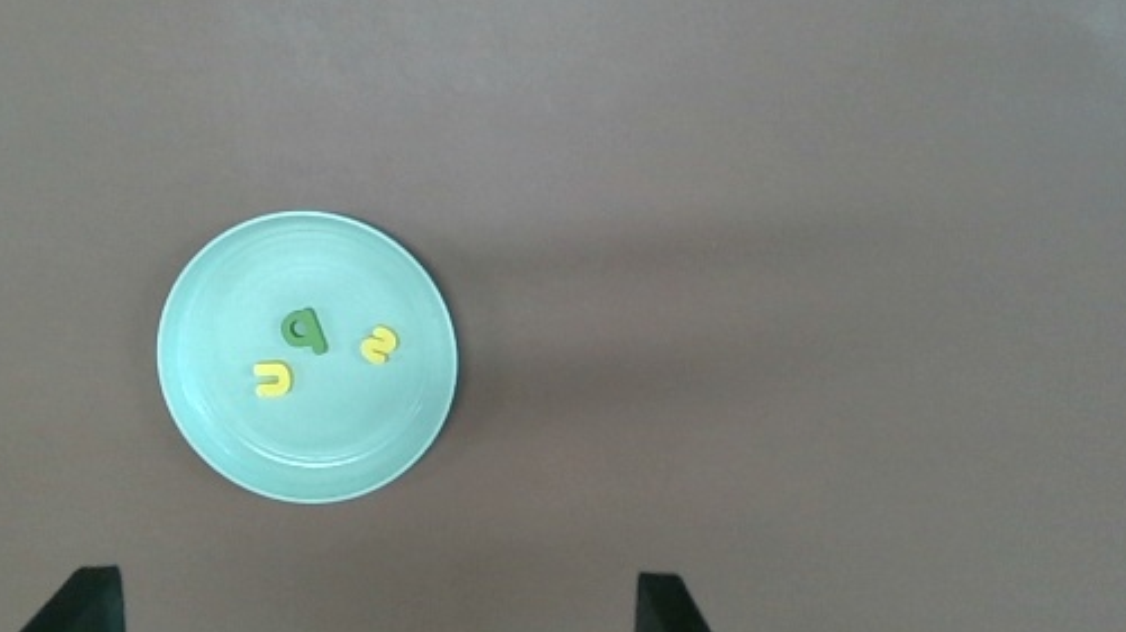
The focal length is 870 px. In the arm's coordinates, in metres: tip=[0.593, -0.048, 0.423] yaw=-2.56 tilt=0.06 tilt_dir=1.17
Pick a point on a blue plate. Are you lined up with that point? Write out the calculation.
Blue plate: at (309, 358)
Spot straight below the gripper: (453, 274)
Offset right in the picture ≈ -0.098 m
Offset up in the picture ≈ -0.056 m
Picture right, in the arm's axes = (cos(yaw), sin(yaw)) = (cos(-2.56), sin(-2.56)) = (-0.836, -0.549)
Picture up, in the arm's axes = (-sin(yaw), cos(yaw)) = (0.549, -0.836)
Move = offset right * picture right + offset up * picture up = -0.098 * (-0.836, -0.549) + (-0.056) * (0.549, -0.836) = (0.051, 0.101) m
Target = tip + move = (0.593, -0.048) + (0.051, 0.101) = (0.644, 0.053) m
Distance to move = sqrt(0.051^2 + 0.101^2) = 0.113 m
Lined up (within 0.02 m)? 0.113 >= 0.02, so no
